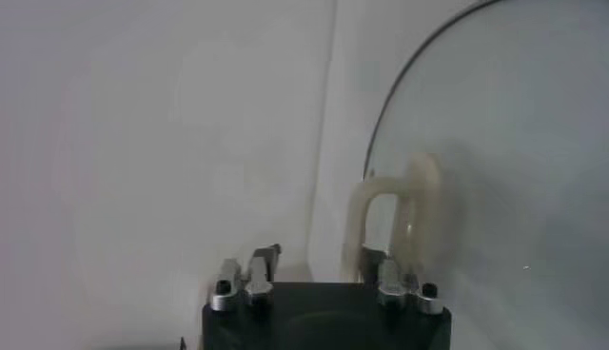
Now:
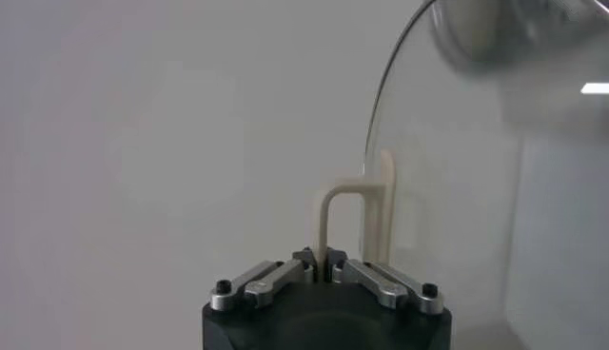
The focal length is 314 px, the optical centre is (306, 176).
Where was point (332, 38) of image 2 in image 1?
out of view
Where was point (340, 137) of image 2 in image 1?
[126, 47]
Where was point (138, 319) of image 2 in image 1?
out of view
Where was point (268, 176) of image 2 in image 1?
[37, 83]
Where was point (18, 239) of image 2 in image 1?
out of view
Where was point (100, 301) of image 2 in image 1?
out of view
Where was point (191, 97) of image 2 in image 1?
out of view
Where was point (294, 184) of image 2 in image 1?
[74, 98]
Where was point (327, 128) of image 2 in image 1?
[110, 34]
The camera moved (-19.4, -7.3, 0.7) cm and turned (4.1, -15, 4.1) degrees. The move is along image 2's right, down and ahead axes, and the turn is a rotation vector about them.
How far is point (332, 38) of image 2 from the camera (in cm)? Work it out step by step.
Same point in image 1: out of view, so can't triangulate
Depth by eye ~ 44.5 cm
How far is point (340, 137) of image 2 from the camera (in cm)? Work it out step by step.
Same point in image 1: (126, 47)
Lens distortion: small
Corrected for the turn = (126, 47) rotated by (-4.1, 15, -4.1) degrees = (219, 93)
Shift in x = 219 - 340 = -121 px
Pixels from centre = 219 - 306 = -87 px
Depth = (focal length * move right - pixels from centre * move ahead) / shift = (314 * (-19.4) - (-87) * 0.7) / (-121) = (-6091.6 - (-60.9)) / (-121) = -6030.7 / (-121) = 49.8 cm
